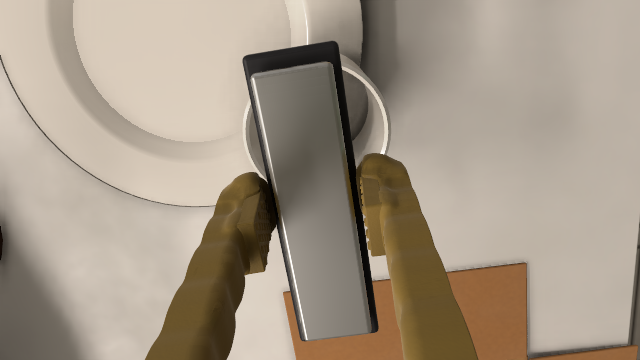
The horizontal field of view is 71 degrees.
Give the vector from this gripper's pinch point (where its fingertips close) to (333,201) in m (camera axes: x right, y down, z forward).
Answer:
(0.007, 0.002, -0.011)

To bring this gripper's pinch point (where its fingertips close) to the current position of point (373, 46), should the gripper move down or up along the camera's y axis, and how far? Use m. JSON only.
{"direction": "up", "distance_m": 0.113}

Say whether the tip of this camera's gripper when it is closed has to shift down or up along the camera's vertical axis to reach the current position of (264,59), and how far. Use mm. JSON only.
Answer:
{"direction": "up", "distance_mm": 48}

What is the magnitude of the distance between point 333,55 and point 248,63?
29mm

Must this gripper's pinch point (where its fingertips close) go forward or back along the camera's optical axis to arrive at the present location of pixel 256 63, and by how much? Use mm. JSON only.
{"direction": "back", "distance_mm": 18}

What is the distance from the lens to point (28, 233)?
421mm

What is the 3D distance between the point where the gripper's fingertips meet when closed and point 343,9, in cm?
20.9

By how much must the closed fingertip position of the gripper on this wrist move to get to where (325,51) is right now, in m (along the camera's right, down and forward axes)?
(0.004, -0.050, -0.020)

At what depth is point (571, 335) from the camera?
45.7 centimetres

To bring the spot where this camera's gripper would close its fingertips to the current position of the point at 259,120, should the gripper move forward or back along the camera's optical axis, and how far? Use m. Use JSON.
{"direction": "back", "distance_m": 0.019}

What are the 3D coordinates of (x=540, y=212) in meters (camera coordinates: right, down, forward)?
(0.201, 0.030, 0.409)

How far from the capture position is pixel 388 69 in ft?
1.198

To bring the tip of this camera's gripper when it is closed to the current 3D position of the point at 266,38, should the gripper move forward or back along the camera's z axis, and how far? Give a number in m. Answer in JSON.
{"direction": "forward", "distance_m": 0.179}

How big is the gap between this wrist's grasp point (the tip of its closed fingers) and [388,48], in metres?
0.224

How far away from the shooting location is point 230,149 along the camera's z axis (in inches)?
14.86

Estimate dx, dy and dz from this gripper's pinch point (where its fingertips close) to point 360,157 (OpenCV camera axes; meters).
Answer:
(0.030, -0.022, 0.142)

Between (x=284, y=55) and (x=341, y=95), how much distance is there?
0.024 meters

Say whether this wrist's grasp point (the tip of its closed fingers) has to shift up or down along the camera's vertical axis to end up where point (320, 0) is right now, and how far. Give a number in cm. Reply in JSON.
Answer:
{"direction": "up", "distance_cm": 13.9}

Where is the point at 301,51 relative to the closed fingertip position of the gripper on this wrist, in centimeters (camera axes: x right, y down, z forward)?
(-0.5, -5.0, -2.0)
